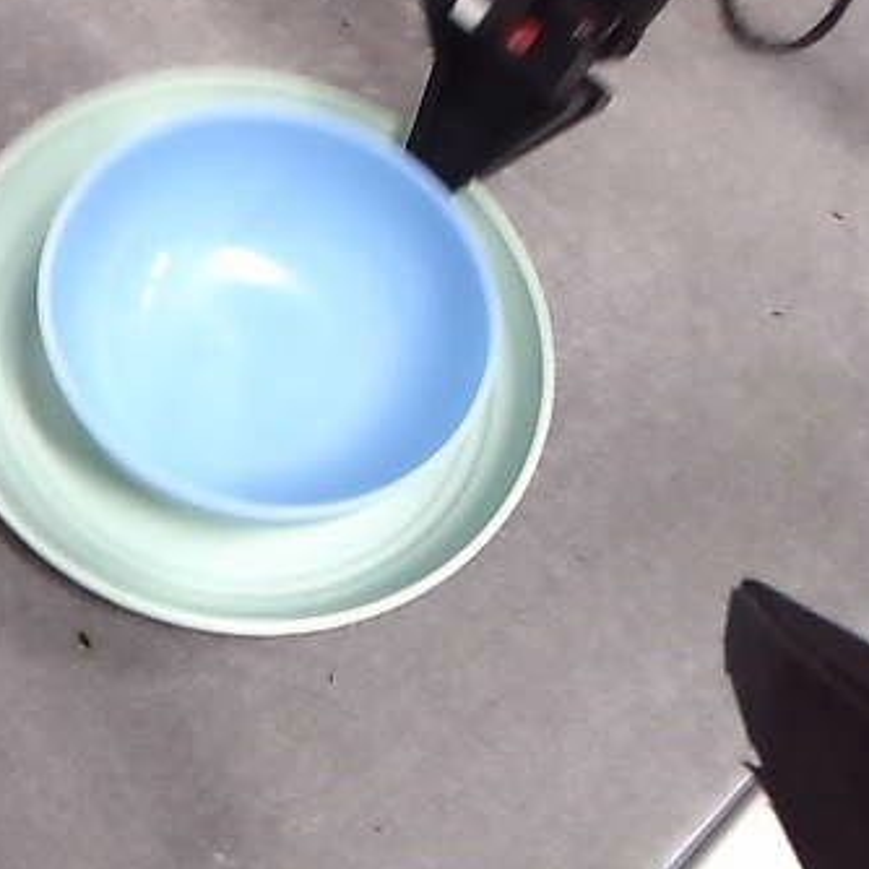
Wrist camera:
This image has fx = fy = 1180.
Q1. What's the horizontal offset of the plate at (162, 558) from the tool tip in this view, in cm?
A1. left: 4.2

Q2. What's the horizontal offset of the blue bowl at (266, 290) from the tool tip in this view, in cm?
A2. left: 1.2

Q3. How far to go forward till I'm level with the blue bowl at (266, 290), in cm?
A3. 30.6

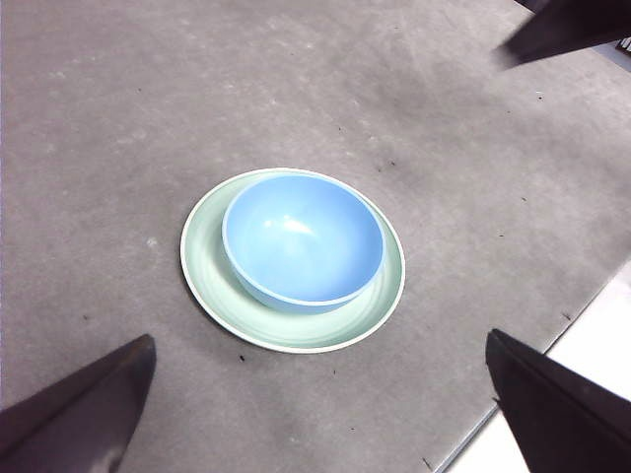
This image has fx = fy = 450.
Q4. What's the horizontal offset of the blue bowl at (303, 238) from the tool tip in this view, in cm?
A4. left: 2.0

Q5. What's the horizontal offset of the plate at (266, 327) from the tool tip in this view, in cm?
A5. left: 4.8

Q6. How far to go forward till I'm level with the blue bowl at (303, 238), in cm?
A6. 29.8

